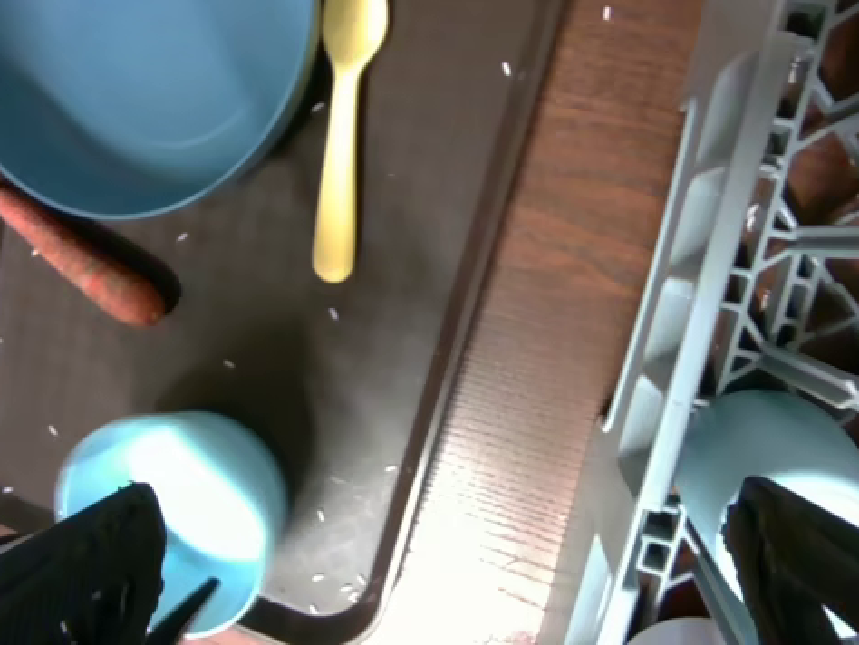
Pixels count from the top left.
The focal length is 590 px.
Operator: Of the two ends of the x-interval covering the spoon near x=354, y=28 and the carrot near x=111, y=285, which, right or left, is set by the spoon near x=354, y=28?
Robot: Right.
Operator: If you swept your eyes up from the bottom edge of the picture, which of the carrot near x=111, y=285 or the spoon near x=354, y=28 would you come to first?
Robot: The carrot.
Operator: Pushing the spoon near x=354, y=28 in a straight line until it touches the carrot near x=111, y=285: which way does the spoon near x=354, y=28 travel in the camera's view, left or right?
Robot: Left.
